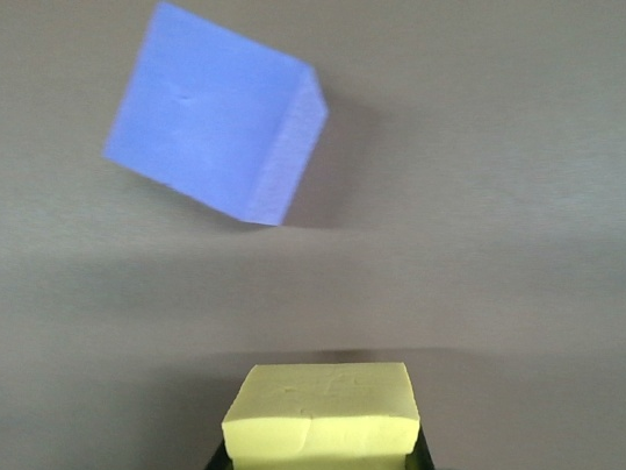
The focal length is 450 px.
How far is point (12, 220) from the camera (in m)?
0.23
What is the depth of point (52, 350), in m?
0.23
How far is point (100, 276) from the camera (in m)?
0.23
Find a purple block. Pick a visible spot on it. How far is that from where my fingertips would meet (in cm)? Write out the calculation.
Where the fingertips would meet: pixel (325, 445), depth ~ 16.4 cm
Purple block: pixel (221, 116), depth ~ 16.0 cm
Forward = object depth - fingertip depth = 16.0 - 16.4 = -0.4 cm
Right of the fingertips ~ -3.7 cm
Down from the fingertips ~ -11.9 cm
Distance = sqrt(forward**2 + right**2 + down**2) = sqrt((-0.4)**2 + (-3.7)**2 + (-11.9)**2) = 12.5 cm
